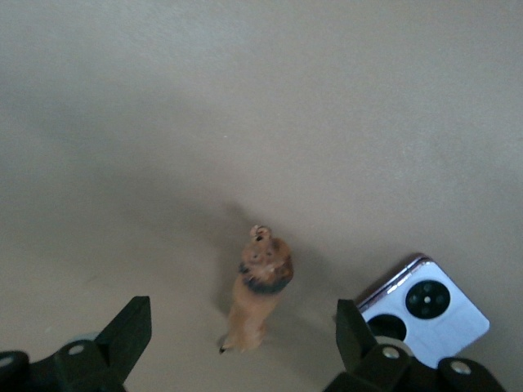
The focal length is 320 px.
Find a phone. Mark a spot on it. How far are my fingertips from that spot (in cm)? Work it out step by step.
Where the fingertips would meet: at (244, 319), depth: about 16.4 cm
Phone: at (417, 306), depth: about 23.4 cm
Forward = object depth - fingertip depth = 23.4 - 16.4 = 7.0 cm
Right of the fingertips: about 12.4 cm
Down from the fingertips: about 1.8 cm
Distance = sqrt(forward^2 + right^2 + down^2) = sqrt(7.0^2 + 12.4^2 + 1.8^2) = 14.4 cm
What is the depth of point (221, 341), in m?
0.266
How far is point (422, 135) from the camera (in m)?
0.223
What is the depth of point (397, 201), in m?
0.233
